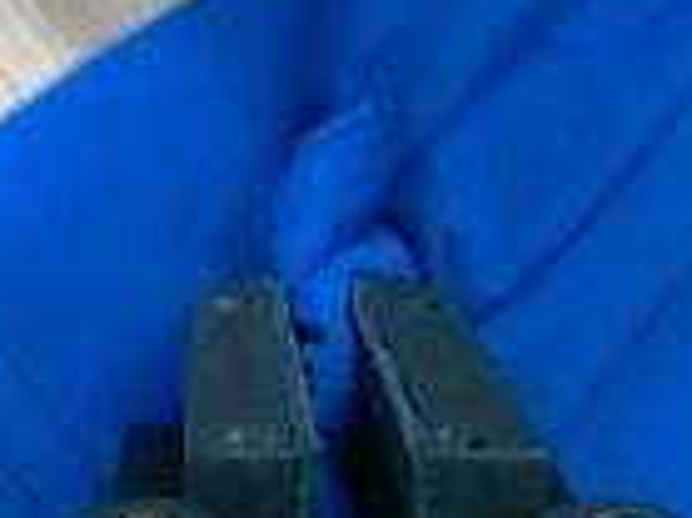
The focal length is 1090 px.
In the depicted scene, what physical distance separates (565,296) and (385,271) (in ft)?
0.06

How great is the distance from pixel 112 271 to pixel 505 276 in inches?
1.50

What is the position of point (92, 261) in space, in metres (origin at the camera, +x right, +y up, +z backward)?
(-0.025, 0.000, -0.105)

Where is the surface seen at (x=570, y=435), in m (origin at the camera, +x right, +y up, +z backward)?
(0.020, -0.016, -0.102)

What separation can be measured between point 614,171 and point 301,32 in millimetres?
51

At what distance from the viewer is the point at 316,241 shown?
0.11 meters

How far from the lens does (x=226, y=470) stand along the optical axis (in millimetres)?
73

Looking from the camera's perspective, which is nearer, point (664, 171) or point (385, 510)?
point (385, 510)

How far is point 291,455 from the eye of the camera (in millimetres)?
73

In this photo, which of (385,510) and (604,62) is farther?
(604,62)

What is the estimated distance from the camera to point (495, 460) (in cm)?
7.4

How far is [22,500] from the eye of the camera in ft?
0.28

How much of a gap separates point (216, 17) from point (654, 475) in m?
0.08

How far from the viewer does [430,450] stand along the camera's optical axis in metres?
0.07

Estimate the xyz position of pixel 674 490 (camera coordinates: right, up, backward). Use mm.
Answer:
(29, -20, -98)

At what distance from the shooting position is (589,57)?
0.426 feet

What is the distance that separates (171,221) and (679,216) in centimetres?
5.2

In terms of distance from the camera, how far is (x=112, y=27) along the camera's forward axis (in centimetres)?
16.3

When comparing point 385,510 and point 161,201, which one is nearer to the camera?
point 385,510

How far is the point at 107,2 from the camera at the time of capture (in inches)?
6.55
